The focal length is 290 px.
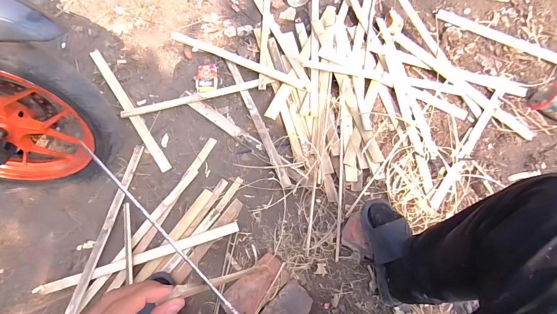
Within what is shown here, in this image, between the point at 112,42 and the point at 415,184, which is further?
the point at 112,42

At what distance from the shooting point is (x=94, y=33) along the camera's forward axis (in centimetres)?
108.3

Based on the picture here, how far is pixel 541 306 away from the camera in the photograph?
307mm

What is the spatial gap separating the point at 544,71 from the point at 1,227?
68.90 inches

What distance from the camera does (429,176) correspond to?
84.0 centimetres

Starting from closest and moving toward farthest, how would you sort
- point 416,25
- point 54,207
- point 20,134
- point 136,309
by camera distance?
point 136,309, point 20,134, point 54,207, point 416,25

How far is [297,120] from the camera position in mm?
919

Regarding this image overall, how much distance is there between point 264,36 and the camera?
1.046 m

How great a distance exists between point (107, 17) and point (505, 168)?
57.30 inches

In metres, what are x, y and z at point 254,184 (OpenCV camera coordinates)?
(-0.071, 0.082, 0.871)

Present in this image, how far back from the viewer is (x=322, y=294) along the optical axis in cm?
76.5

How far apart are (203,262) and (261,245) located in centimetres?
16.4

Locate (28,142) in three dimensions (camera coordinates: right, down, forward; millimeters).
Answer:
(-630, -37, 739)

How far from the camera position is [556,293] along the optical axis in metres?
0.301

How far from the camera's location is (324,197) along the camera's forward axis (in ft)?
2.779

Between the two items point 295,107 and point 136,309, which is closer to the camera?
point 136,309

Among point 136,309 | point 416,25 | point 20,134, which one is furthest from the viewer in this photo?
point 416,25

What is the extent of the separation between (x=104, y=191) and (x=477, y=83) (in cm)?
120.4

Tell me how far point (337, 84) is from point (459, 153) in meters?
0.416

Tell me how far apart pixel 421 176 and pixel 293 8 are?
76.5 cm

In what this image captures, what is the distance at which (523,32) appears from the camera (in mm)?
1059

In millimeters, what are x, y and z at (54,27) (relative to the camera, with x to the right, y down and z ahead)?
(-412, -238, 540)

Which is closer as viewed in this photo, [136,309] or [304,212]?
[136,309]
